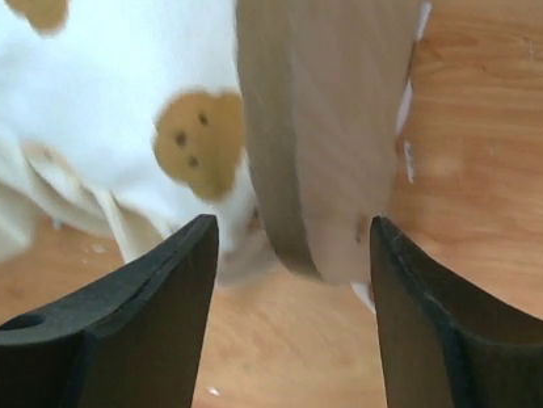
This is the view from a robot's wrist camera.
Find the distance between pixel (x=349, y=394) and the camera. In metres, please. I'd say 0.303 metres.
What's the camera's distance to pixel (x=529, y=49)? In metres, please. It's roughly 0.297 metres from the lens.
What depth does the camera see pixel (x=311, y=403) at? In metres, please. I'd estimate 0.309 metres.
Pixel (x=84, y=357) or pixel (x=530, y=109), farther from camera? I'd go with pixel (x=530, y=109).
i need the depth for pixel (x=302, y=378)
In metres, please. 0.313 metres from the camera.
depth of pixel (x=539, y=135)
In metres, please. Pixel (x=539, y=135) sits about 0.290 metres away.
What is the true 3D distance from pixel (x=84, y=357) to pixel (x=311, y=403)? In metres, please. Close to 0.265 metres.
